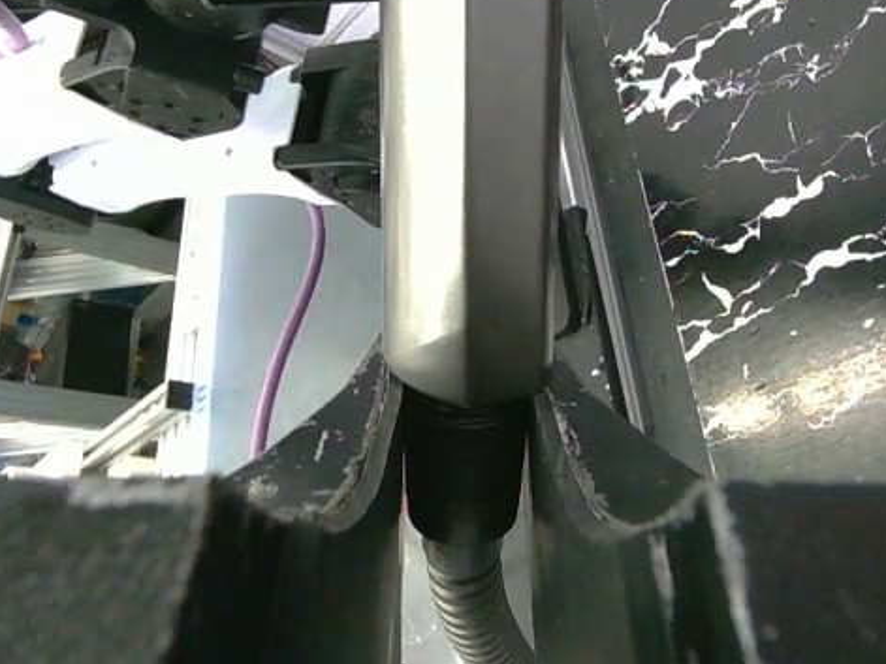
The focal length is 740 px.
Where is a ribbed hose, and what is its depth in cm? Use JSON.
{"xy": [484, 632], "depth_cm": 12.5}
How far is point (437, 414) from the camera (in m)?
0.109
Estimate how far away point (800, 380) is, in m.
0.298
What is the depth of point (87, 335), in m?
2.397
